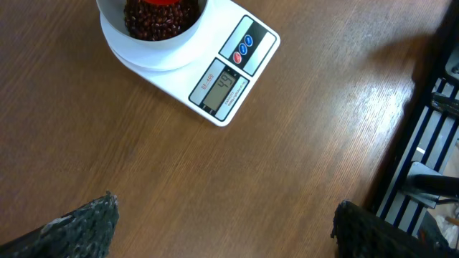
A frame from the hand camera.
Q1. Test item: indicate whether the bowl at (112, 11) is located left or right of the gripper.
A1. left

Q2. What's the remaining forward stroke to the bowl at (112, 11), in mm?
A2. 221 mm

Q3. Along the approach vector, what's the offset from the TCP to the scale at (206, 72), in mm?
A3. 236 mm

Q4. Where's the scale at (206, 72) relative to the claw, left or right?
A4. left

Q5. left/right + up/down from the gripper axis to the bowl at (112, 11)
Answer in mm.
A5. 132 mm to the left, then 78 mm up

